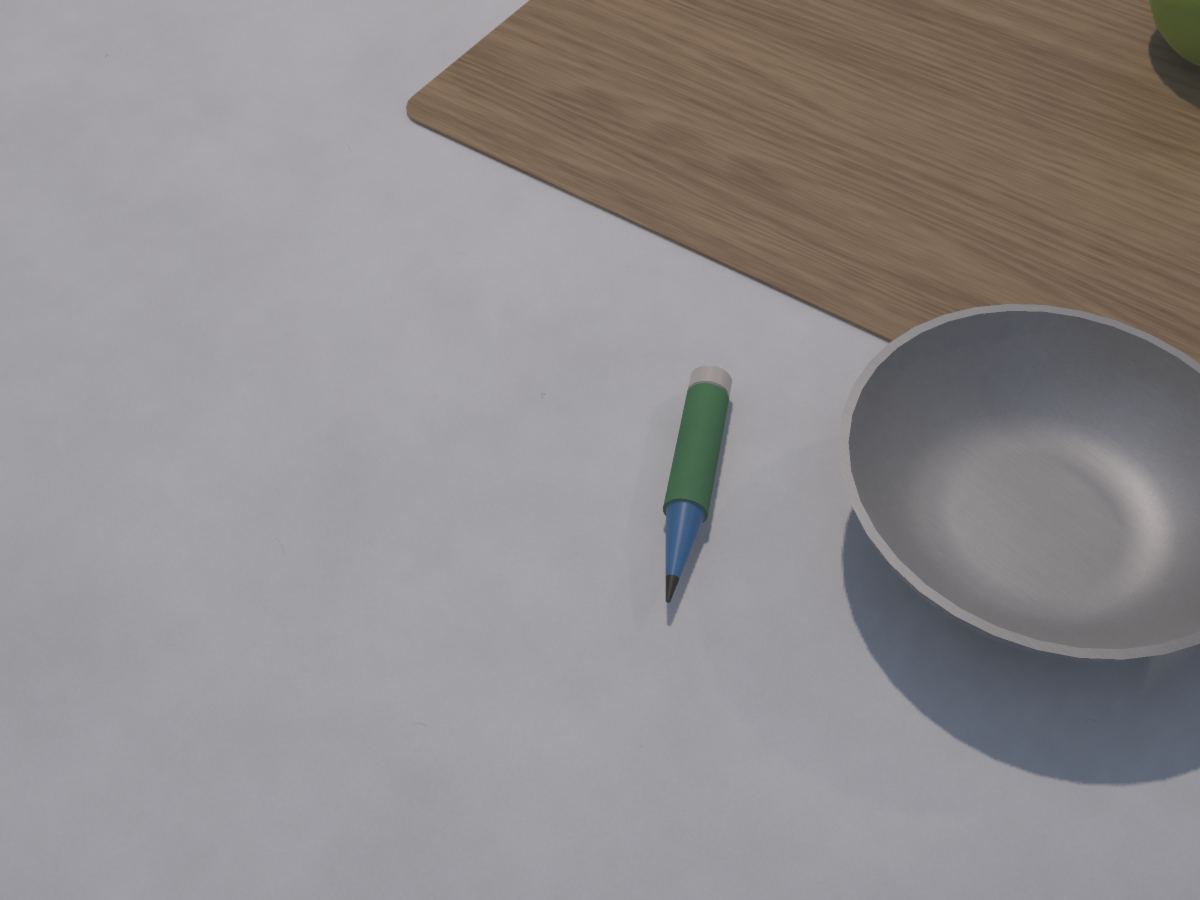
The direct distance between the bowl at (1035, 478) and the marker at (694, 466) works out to 108mm.
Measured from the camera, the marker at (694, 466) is 407mm away.
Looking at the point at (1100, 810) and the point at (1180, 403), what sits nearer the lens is the point at (1100, 810).
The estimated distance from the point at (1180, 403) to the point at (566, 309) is 203mm.
